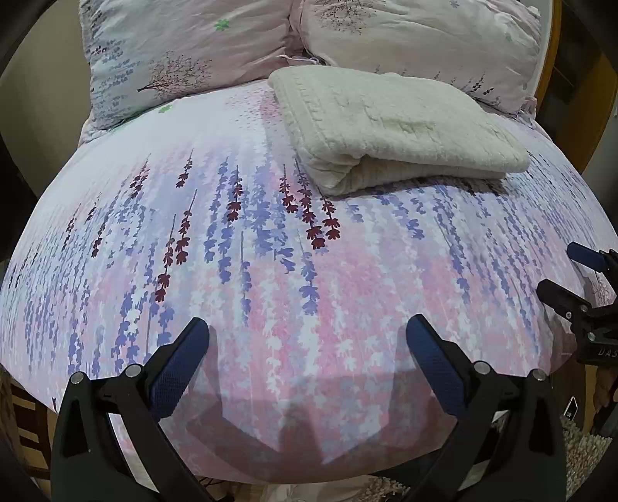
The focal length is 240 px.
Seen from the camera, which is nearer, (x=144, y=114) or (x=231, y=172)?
(x=231, y=172)

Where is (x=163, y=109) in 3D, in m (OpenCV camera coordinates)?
(-0.236, -0.231, 0.282)

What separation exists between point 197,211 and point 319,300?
0.11 m

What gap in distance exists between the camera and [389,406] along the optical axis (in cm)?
9.1

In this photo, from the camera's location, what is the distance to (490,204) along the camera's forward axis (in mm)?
167

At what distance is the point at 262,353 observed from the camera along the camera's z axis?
107 mm

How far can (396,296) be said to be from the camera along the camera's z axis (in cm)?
12.2

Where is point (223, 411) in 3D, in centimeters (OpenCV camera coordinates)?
(-4.1, 7.7, 8.9)

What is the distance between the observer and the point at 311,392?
0.315 ft

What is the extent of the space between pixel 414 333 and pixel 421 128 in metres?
0.14

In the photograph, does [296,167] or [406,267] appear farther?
[296,167]

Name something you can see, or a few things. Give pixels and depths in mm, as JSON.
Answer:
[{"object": "bed", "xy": [270, 270], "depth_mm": 133}]

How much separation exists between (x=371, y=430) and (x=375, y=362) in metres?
0.04

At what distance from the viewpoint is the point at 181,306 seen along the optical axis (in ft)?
0.39

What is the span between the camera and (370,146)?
13.5 centimetres

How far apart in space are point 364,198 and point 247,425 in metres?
0.16

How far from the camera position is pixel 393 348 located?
0.11m

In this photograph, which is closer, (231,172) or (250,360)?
(250,360)
